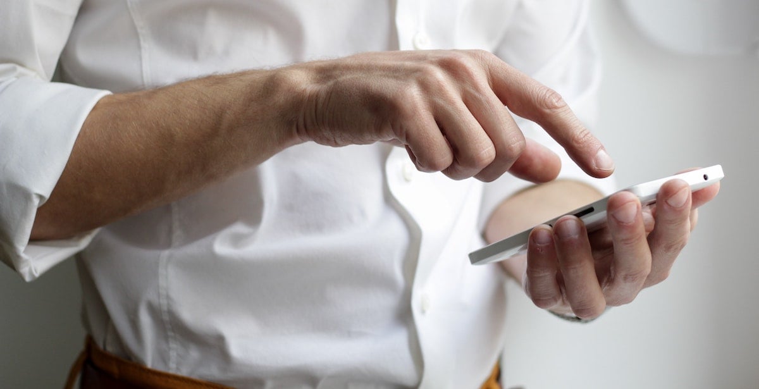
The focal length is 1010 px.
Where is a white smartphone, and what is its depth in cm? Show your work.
Location: (594, 215)
Opposite edges: (469, 258), (720, 167)
Apparent span = sqrt((720 - 469)^2 + (258 - 167)^2) = 267 px
Physical span ≈ 13.2 cm
Distance = focal length * physical span / apparent span = 1010 * 13.2 / 267 = 49.9 cm
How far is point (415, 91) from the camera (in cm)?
47.2
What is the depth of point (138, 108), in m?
0.54
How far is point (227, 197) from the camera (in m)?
0.61
